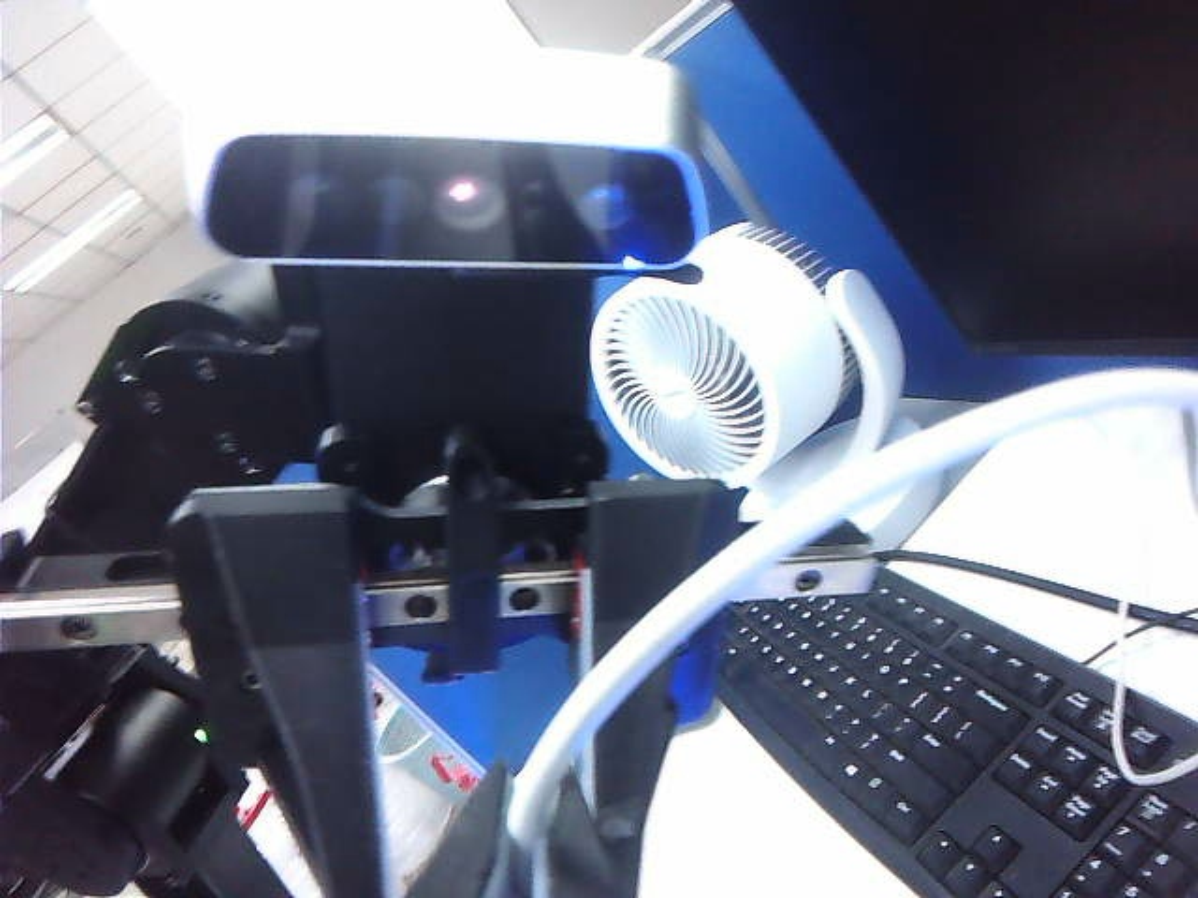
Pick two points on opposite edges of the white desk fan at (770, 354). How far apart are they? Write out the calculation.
Actual size ≈ 24.5 cm
Edge pixels: (623, 438), (876, 296)
Size in the image = √((876 − 623)² + (438 − 296)²) = 290 px
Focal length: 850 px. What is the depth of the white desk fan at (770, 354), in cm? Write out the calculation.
Depth = focal length × actual size ÷ size in the image = 850 × 24.5 ÷ 290 = 71.8 cm
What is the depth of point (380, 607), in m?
0.155
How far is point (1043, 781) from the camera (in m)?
0.418
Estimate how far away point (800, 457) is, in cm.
79.9
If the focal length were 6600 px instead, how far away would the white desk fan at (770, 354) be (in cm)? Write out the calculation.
Depth = focal length × actual size ÷ size in the image = 6600 × 24.5 ÷ 290 = 557.6 cm
